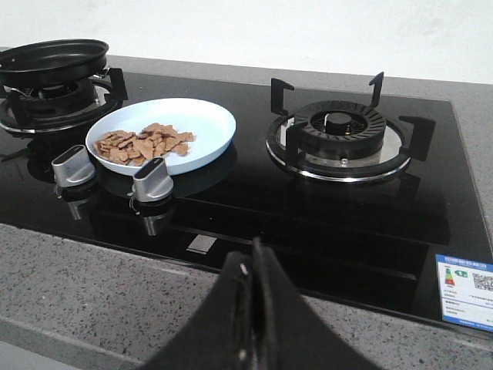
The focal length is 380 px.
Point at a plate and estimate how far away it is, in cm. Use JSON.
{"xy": [206, 116], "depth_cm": 53.6}
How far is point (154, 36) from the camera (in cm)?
79.0
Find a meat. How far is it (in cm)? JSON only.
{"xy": [144, 143], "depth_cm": 45.9}
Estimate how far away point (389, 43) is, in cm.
66.3
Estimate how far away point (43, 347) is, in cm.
28.3
